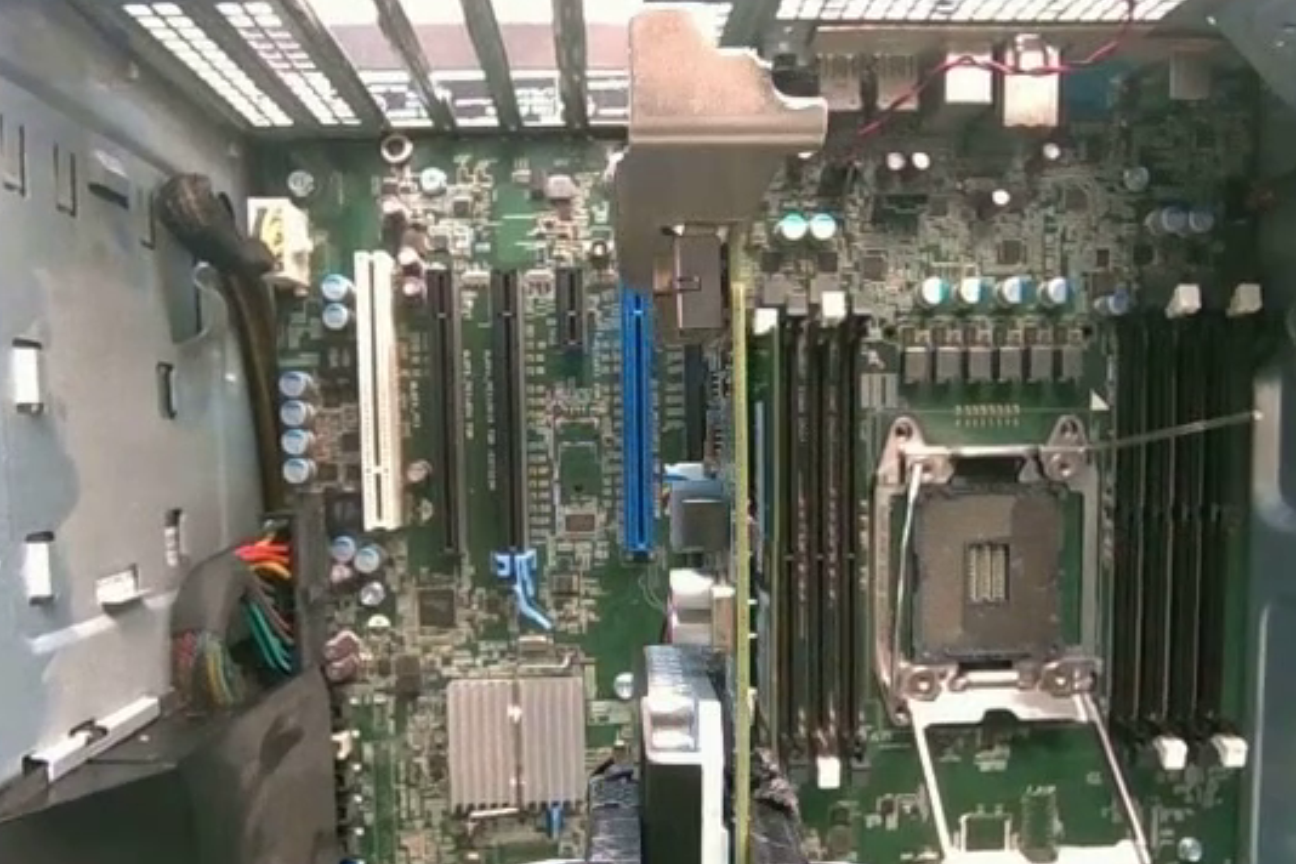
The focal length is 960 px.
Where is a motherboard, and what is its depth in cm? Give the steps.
Pixel: (986, 302)
Edge pixels: (324, 507), (1238, 507)
Size in the image = 1238 − 324 = 914 px
Physical size ≈ 30.4 cm
Distance = focal length × physical size ÷ size in the image = 960 × 30.4 ÷ 914 = 31.9 cm
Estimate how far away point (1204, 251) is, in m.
0.313
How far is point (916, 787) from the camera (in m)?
0.324
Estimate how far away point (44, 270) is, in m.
0.195
